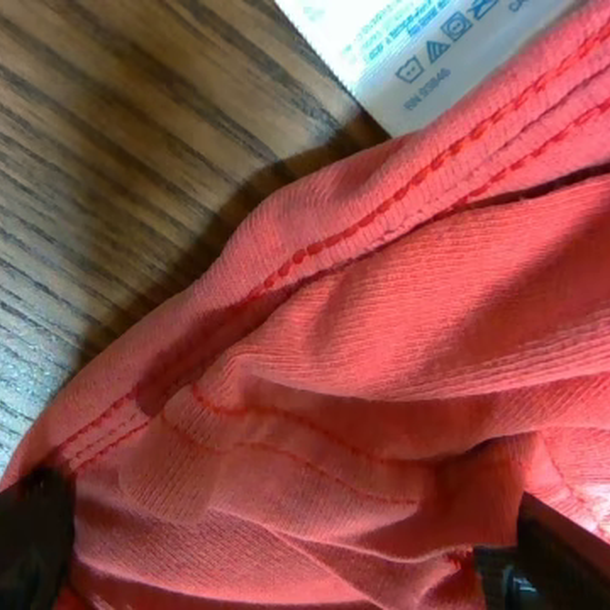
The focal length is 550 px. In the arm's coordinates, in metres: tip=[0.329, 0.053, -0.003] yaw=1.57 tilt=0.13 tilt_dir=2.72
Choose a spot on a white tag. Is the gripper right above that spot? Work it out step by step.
White tag: pixel (412, 51)
Where the gripper would land: (270, 501)
Gap right in the image ~ 0.020 m
Gap up in the image ~ 0.072 m
Image right, in the arm's axes = (cos(yaw), sin(yaw)) = (cos(1.57), sin(1.57)) = (0.001, 1.000)
Image up, in the arm's axes = (-sin(yaw), cos(yaw)) = (-1.000, 0.001)
Move = gap right * image right + gap up * image up = 0.020 * (0.001, 1.000) + 0.072 * (-1.000, 0.001) = (-0.072, 0.020) m
Target = tip + move = (0.329, 0.053) + (-0.072, 0.020) = (0.257, 0.073) m
Distance to move = sqrt((-0.072)**2 + 0.020**2) = 0.075 m
Lined up (within 0.02 m)? 0.075 >= 0.02, so no
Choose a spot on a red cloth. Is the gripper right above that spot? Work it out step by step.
Red cloth: pixel (456, 339)
Where the gripper would land: (270, 501)
Gap right in the image ~ 0.028 m
Gap up in the image ~ 0.031 m
Image right, in the arm's axes = (cos(yaw), sin(yaw)) = (cos(1.57), sin(1.57)) = (0.001, 1.000)
Image up, in the arm's axes = (-sin(yaw), cos(yaw)) = (-1.000, 0.001)
Move = gap right * image right + gap up * image up = 0.028 * (0.001, 1.000) + 0.031 * (-1.000, 0.001) = (-0.031, 0.028) m
Target = tip + move = (0.329, 0.053) + (-0.031, 0.028) = (0.298, 0.081) m
Distance to move = sqrt((-0.031)**2 + 0.028**2) = 0.042 m
Lined up (within 0.02 m)? 0.042 >= 0.02, so no
